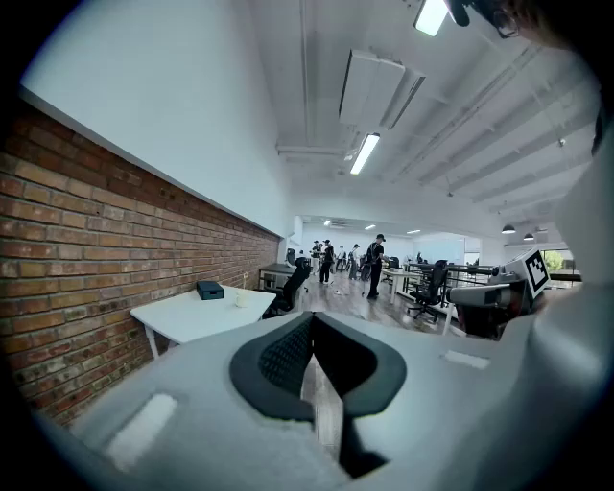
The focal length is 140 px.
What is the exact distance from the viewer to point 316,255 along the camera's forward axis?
16.242 feet

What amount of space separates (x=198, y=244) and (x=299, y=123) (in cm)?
232.2

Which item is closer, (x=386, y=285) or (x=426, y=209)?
(x=426, y=209)

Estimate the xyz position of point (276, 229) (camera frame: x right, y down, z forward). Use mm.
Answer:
(-635, -279, 2842)

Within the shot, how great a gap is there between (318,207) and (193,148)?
11.008 ft

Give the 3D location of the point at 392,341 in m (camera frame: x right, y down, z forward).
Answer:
(0.040, 0.046, 0.055)

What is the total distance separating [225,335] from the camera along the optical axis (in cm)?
6.4

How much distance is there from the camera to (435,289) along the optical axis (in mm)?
2101

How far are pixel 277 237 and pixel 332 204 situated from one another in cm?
168.3

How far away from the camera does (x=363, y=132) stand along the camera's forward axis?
168.4 cm

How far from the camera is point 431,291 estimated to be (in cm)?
213.1

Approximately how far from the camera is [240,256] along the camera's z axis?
170.0cm

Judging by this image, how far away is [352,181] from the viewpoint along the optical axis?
3.767 meters

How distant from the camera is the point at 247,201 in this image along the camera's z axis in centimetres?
147.8

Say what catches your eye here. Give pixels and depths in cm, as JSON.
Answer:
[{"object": "cup", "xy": [240, 299], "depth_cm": 80.8}]

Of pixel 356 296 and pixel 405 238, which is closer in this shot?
pixel 356 296

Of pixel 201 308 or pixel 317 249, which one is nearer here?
pixel 201 308

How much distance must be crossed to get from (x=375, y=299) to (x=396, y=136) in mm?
3787
